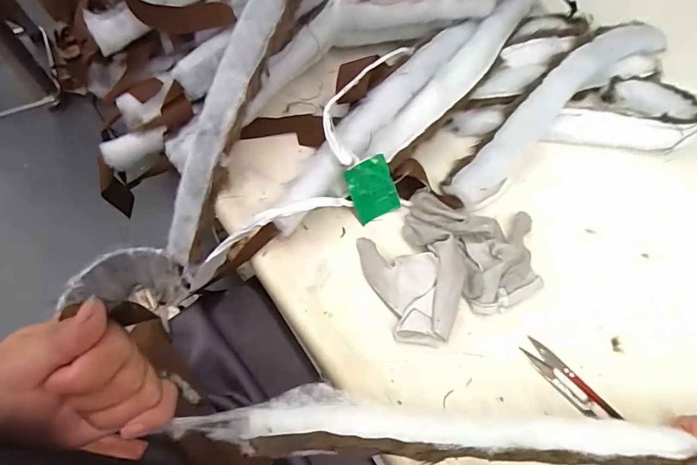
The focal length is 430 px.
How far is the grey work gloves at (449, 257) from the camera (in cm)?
38.1
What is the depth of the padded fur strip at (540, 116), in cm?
46.8
